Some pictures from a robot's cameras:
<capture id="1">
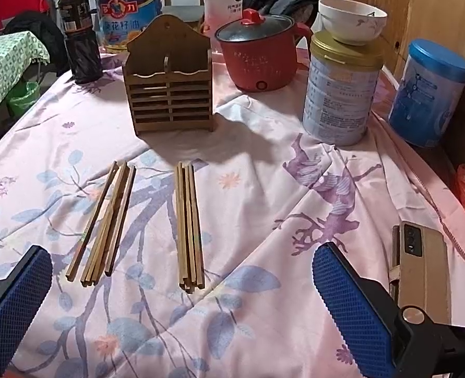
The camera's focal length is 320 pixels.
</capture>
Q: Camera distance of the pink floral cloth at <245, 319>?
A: Approx. 33.0 cm.
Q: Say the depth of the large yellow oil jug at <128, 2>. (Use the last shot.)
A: Approx. 64.0 cm.
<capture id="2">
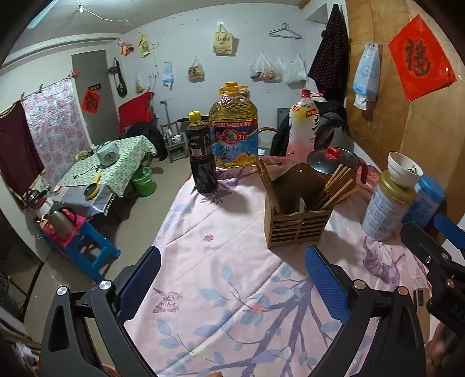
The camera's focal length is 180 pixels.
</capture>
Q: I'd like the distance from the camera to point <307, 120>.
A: Approx. 50.6 cm.
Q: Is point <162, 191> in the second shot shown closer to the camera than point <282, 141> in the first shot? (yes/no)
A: No.
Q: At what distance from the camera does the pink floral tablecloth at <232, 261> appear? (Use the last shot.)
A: Approx. 40.8 cm.
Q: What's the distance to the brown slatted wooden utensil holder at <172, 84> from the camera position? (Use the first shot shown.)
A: Approx. 49.8 cm.
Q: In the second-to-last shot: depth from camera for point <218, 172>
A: Approx. 49.6 cm.
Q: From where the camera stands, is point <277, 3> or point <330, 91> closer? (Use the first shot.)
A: Point <330, 91>.
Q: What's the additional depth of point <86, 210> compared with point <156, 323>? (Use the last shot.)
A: Approx. 79.7 cm.
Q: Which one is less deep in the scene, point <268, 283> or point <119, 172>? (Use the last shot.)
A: Point <268, 283>.
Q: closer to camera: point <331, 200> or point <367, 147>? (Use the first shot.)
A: Point <331, 200>.
